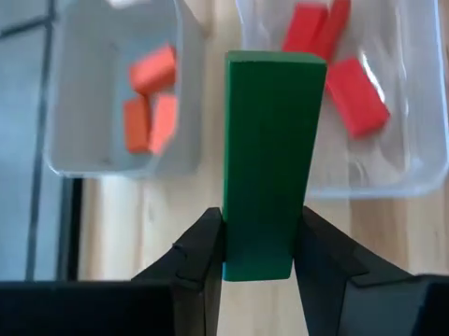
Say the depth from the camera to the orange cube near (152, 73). 32.8 cm
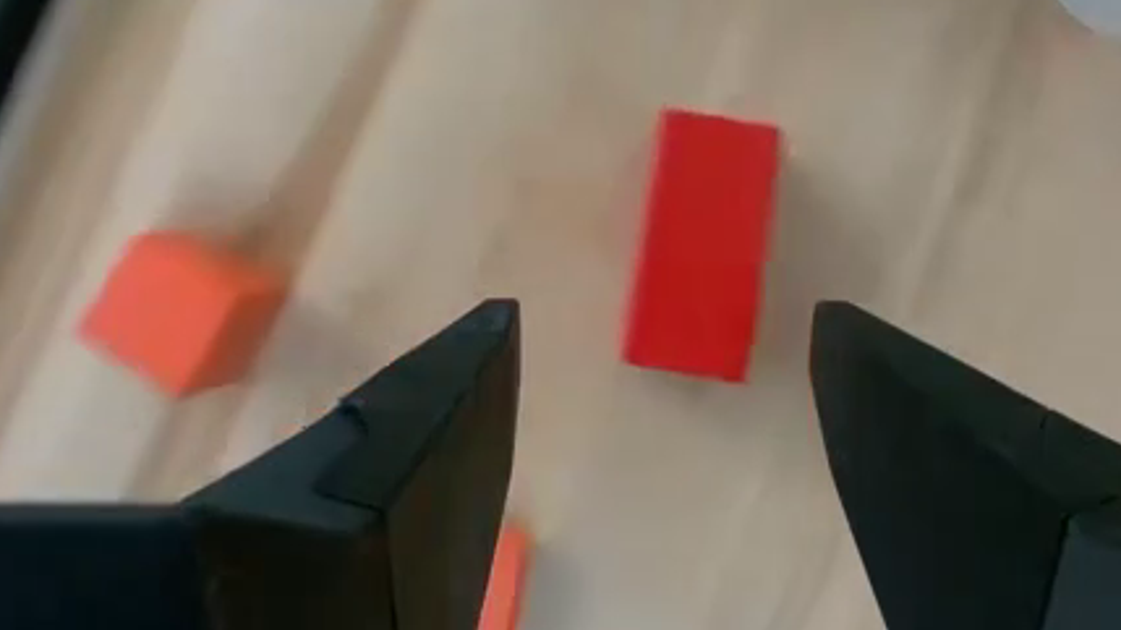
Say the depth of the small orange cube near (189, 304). 20.3 cm
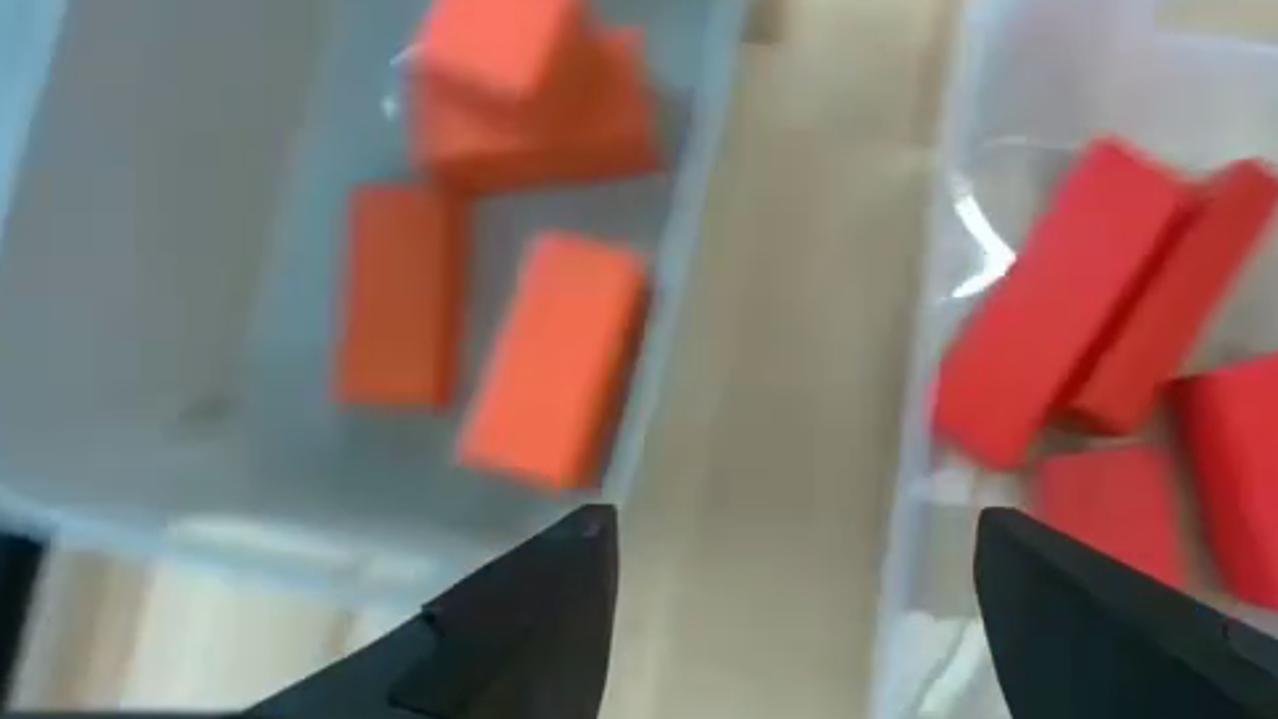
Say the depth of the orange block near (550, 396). 21.4 cm
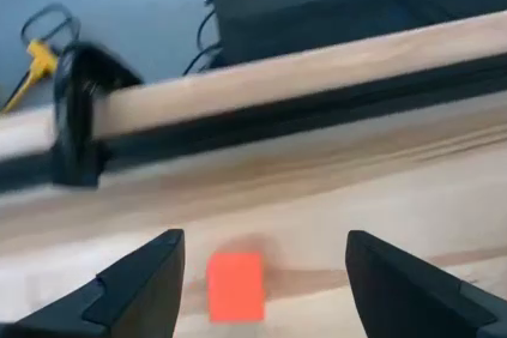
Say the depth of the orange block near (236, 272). 21.2 cm
